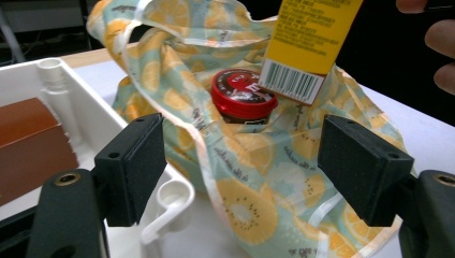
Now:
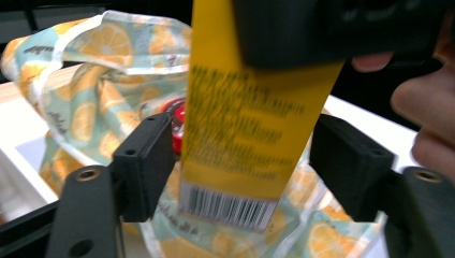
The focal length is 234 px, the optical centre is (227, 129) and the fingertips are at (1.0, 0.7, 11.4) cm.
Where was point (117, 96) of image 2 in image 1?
[178, 58]
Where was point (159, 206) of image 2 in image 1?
[216, 152]
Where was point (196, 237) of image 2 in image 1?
[247, 183]
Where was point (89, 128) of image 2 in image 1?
[156, 82]
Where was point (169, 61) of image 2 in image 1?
[220, 36]
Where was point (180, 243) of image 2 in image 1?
[235, 182]
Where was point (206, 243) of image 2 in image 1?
[255, 189]
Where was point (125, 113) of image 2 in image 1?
[186, 72]
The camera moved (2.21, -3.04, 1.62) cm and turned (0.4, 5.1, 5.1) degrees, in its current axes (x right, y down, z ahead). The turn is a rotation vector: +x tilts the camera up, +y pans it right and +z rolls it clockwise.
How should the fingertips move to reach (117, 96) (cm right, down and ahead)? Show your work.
In image 1: (178, 58)
Lens distortion: small
Without the rotation = (178, 58) rotated by (-0.4, -5.1, -5.1) degrees = (150, 64)
Shift in x = 150 - 117 = 33 px
Pixels from centre = 150 - 227 = -77 px
Depth = (focal length × move right - pixels from centre × move ahead) / shift = (234 × 2.21 - (-77) × 1.62) / 33 = (517.14 - (-124.74)) / 33 = 641.88 / 33 = 19.5 cm
Right of the camera = (x - centre x) × depth / focal length = (117 - 227) × 19.5 / 234 = -9.2 cm
Down from the camera = (y - centre y) × depth / focal length = (96 - 129) × 19.5 / 234 = -2.8 cm
From the fingertips = (right, down, depth) - fingertips = (-9.2, -2.8, 19.5) - (1.0, 0.7, 11.4) = (-10.2, -3.5, 8.1) cm
Between the fingers? no
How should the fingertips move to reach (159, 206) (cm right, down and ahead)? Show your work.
In image 1: (216, 152)
Lens distortion: small
Without the rotation = (216, 152) rotated by (-0.4, -5.1, -5.1) degrees = (197, 156)
Shift in y = 156 - 206 = -50 px
Pixels from centre = 156 - 129 = 27 px
Depth = (focal length × move down - pixels from centre × move ahead) / shift = (234 × (-3.04) - 27 × 1.62) / (-50) = (-711.36 - 43.74) / (-50) = -755.1 / (-50) = 15.1 cm
Right of the camera = (x - centre x) × depth / focal length = (159 - 227) × 15.1 / 234 = -4.4 cm
Down from the camera = (y - centre y) × depth / focal length = (206 - 129) × 15.1 / 234 = 5.0 cm
From the fingertips = (right, down, depth) - fingertips = (-4.4, 5.0, 15.1) - (1.0, 0.7, 11.4) = (-5.4, 4.3, 3.7) cm
Between the fingers? no
